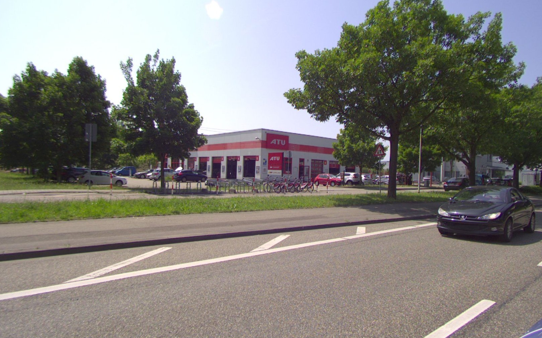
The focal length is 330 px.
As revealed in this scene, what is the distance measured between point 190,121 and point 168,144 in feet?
7.17

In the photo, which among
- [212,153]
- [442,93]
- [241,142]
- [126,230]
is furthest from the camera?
[212,153]

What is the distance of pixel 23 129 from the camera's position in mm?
21017

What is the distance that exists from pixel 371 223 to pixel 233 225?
16.2ft

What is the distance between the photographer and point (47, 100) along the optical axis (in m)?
21.6

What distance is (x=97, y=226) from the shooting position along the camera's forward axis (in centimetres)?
816

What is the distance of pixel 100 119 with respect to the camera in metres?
24.8

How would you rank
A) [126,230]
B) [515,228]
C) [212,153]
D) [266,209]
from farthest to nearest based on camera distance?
[212,153], [266,209], [515,228], [126,230]

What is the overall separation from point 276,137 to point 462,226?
1507 inches

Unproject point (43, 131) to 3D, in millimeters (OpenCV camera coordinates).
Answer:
(-15533, -2479, 22362)

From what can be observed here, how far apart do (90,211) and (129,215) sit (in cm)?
107

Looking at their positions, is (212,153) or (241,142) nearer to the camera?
(241,142)

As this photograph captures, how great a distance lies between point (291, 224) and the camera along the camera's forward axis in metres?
9.80

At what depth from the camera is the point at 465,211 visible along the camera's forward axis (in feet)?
28.4

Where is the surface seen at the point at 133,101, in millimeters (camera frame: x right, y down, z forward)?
(-8319, -3953, 19998)

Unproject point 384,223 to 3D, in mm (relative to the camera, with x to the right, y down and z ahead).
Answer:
(3798, 1778, 11170)

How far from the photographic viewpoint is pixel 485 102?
16818 millimetres

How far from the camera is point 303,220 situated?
10505 mm

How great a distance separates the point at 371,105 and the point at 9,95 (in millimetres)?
23646

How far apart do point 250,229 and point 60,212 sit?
5427 mm

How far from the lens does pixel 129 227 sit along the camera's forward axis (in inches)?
327

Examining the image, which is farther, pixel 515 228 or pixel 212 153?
pixel 212 153
